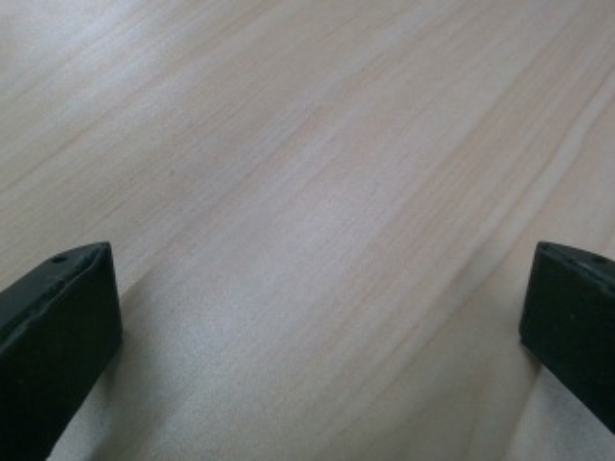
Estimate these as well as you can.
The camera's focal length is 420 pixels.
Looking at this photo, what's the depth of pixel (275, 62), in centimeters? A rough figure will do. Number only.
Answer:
14
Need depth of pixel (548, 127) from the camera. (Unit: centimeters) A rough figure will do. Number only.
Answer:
13
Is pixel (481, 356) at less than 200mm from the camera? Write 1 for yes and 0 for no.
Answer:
1
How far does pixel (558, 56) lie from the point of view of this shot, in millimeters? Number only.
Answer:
149
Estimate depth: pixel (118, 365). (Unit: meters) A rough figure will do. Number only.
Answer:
0.09
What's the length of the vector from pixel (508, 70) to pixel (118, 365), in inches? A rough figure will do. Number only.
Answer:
6
